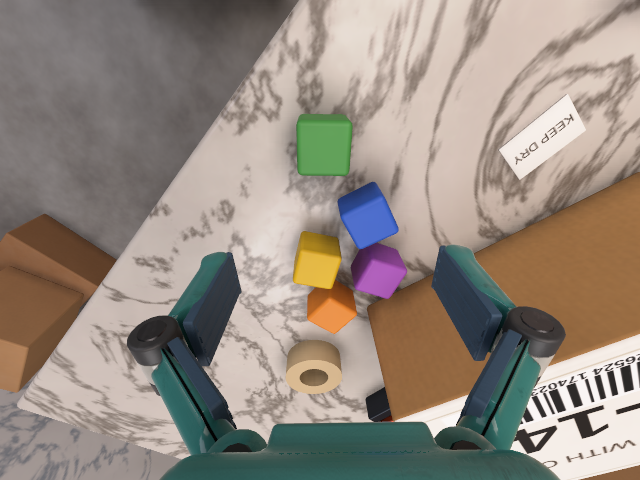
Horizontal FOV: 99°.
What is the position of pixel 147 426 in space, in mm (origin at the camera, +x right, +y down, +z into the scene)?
(-437, 472, 697)

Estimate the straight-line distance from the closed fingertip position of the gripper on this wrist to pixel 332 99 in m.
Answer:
0.26

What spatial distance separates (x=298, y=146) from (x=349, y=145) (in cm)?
5.5

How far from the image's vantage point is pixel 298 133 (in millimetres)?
291

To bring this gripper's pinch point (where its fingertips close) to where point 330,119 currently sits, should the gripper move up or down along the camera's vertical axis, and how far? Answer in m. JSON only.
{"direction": "up", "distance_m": 0.141}

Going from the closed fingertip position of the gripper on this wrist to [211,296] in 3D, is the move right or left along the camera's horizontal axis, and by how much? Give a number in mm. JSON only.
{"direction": "left", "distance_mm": 49}

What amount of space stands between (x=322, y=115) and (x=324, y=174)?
0.07 metres

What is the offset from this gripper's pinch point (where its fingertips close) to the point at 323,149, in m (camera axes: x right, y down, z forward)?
(-0.004, -0.112, 0.163)

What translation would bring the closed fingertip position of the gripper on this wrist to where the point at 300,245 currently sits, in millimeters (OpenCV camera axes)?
(-34, -6, 246)

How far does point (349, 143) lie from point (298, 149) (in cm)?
5.6

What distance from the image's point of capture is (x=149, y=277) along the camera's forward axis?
0.46m

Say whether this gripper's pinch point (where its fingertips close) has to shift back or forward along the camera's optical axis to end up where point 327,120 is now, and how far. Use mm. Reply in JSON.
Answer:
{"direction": "forward", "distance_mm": 152}

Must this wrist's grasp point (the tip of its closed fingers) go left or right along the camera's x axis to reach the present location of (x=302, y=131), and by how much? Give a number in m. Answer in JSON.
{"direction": "left", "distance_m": 0.026}

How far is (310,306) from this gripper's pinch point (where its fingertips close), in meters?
0.33

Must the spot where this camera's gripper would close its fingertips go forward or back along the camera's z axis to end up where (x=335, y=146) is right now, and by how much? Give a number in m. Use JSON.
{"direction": "forward", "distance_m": 0.162}

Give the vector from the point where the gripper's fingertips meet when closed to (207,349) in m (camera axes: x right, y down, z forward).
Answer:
(-0.049, 0.027, -0.034)

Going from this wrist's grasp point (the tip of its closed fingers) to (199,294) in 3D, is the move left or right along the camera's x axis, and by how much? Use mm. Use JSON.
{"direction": "left", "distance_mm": 53}

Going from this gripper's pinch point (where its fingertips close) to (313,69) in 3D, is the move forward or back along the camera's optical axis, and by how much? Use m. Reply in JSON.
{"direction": "forward", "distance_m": 0.176}

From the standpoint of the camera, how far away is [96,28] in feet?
2.85

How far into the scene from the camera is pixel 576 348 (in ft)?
0.92
